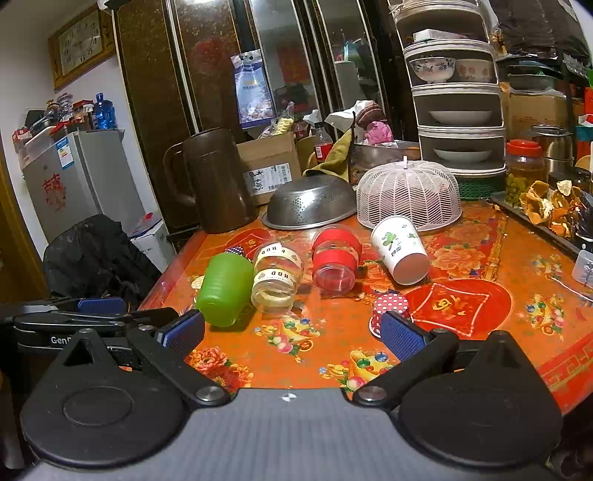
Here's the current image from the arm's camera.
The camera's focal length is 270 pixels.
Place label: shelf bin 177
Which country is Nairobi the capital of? Kenya
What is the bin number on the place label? Bin 177
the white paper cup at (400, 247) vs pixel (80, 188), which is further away pixel (80, 188)
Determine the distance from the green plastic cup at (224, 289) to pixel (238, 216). 37 centimetres
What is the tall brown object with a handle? It looks like a pitcher or jug.
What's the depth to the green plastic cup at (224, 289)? 32 centimetres
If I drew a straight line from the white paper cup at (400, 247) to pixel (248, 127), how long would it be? 95 centimetres
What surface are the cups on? A table with an orange floral cover
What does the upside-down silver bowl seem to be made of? It seems to be made of metal.
